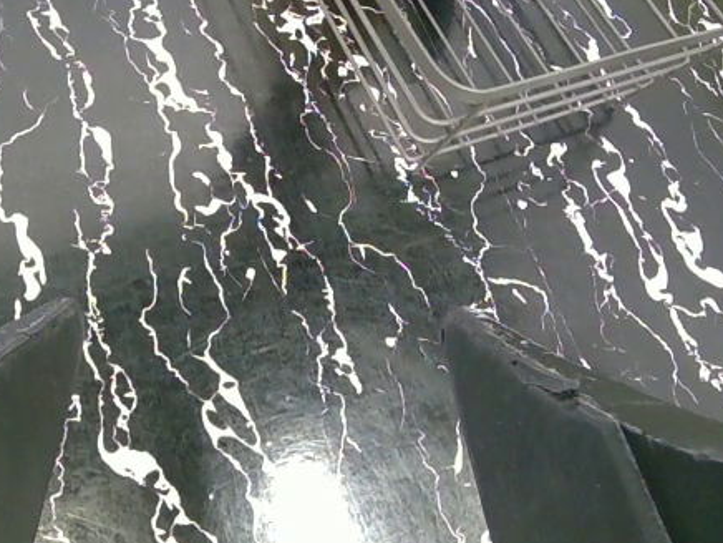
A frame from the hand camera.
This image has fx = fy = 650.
How far ahead of your fingertips is the rack at x=518, y=15, counting only the way the gripper faces? 14.6 inches.
How far left/right must the TCP travel to sit in line with the rack at x=518, y=15? 7.4 inches right.
